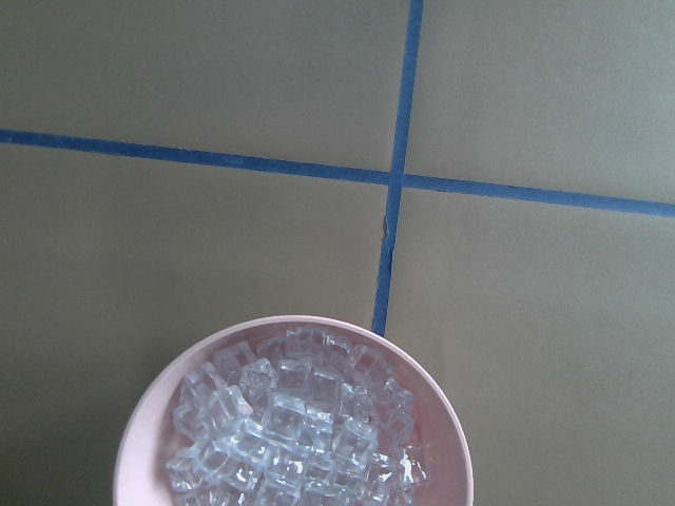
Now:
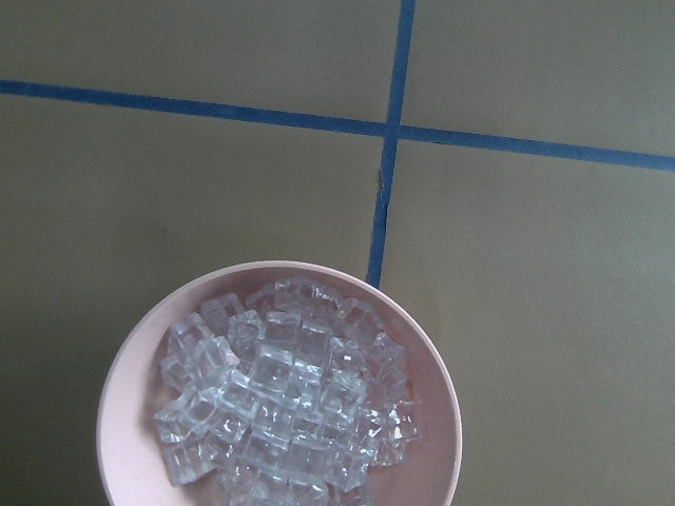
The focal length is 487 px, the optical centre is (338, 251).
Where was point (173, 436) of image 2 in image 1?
[185, 484]
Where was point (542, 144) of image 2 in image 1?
[539, 192]
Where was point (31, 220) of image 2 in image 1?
[41, 268]
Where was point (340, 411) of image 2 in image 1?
[351, 458]
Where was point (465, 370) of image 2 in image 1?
[469, 411]
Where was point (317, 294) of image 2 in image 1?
[328, 341]
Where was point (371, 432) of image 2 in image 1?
[382, 477]
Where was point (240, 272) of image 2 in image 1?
[256, 326]
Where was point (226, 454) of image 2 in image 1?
[238, 502]
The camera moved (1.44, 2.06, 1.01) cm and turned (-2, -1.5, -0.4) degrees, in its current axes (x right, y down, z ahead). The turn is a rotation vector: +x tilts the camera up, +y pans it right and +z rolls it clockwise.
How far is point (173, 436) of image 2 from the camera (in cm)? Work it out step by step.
Match in image 1: (185, 484)
Lens distortion: small
Without the rotation = (185, 484) rotated by (2, 1.5, 0.4) degrees = (200, 461)
Parallax in x = 200 - 173 = 27 px
Pixels from centre = 200 - 338 = -138 px
Depth = (focal length * move right - pixels from centre * move ahead) / parallax = (487 * 1.44 - (-138) * 1.01) / 27 = (701.28 - (-139.38)) / 27 = 840.66 / 27 = 31.1 cm
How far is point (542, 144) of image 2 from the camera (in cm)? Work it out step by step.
Match in image 1: (539, 192)
Lens distortion: small
Without the rotation = (539, 192) rotated by (2, 1.5, 0.4) degrees = (556, 175)
Parallax in y = 175 - 144 = 31 px
Pixels from centre = 175 - 251 = -76 px
Depth = (focal length * move down - pixels from centre * move ahead) / parallax = (487 * 2.06 - (-76) * 1.01) / 31 = (1003.22 - (-76.76)) / 31 = 1079.98 / 31 = 34.8 cm
